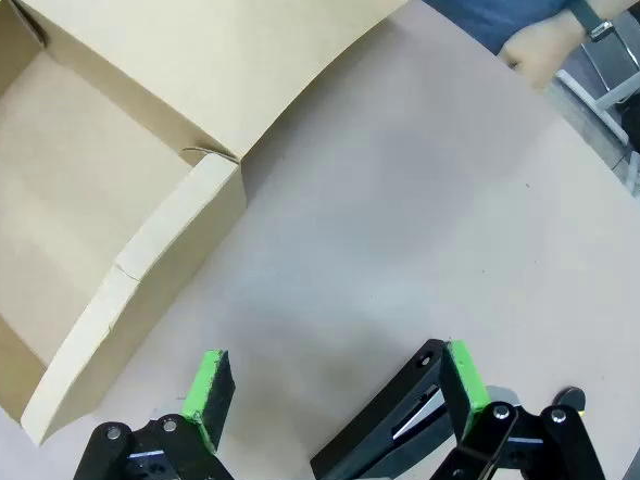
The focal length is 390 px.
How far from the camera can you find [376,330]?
0.26m

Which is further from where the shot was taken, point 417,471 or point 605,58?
point 605,58

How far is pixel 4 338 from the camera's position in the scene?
0.20 m

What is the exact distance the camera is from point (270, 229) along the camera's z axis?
25.8cm

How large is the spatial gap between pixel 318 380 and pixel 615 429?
302 mm

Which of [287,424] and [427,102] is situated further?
[427,102]

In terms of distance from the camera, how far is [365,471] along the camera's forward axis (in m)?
0.21

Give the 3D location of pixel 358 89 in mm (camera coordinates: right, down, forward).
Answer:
(29, -114, 282)

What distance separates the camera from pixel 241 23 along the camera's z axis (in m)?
0.19

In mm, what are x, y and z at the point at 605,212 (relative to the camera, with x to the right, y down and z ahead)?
(266, -26, 299)

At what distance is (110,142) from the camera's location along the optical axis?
0.823ft

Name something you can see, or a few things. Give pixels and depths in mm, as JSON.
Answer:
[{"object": "stapler", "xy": [388, 424], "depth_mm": 222}]

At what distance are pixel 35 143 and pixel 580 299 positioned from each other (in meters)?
0.46

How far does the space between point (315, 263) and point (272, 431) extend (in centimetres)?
11.6

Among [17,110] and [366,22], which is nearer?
[366,22]

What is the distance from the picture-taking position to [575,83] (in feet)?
4.21

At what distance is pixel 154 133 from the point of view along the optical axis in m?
0.25

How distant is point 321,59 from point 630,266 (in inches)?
13.37
